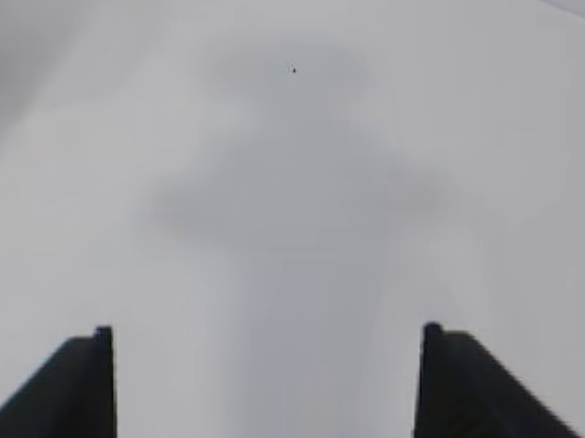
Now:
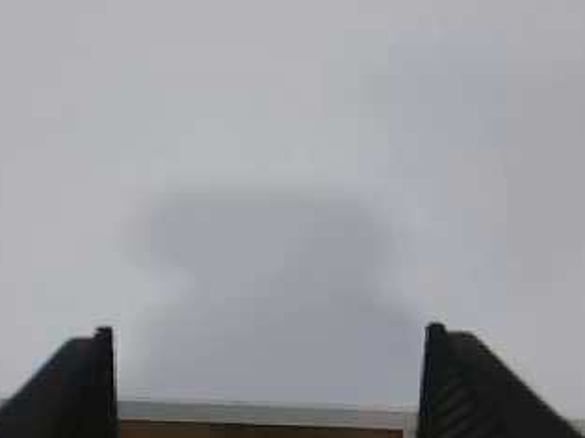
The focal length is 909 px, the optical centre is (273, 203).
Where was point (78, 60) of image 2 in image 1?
[130, 357]
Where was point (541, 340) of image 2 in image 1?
out of view
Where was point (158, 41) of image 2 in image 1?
[195, 359]
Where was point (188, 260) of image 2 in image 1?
out of view
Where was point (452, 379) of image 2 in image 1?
on the gripper
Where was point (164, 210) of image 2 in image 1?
out of view
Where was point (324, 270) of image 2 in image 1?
out of view
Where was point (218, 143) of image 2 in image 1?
out of view
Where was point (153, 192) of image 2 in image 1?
out of view
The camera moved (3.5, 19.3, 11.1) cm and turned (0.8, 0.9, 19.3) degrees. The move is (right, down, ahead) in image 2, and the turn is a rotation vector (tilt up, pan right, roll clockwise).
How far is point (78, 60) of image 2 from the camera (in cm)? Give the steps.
Match in image 1: (130, 357)
Lens distortion: small
Corrected for the turn = (130, 357) rotated by (-0.8, -0.9, -19.3) degrees = (177, 411)
Disparity in y = 411 - 60 = 351 px
Pixels from centre = 411 - 203 = 208 px
Depth = (focal length * move down - pixels from centre * move ahead) / disparity = (909 * 19.3 - 208 * 11.1) / 351 = (17543.7 - 2308.8) / 351 = 15234.9 / 351 = 43.4 cm
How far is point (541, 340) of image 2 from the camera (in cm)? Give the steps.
Match in image 1: out of view, so can't triangulate
Depth by eye ≈ 35.1 cm
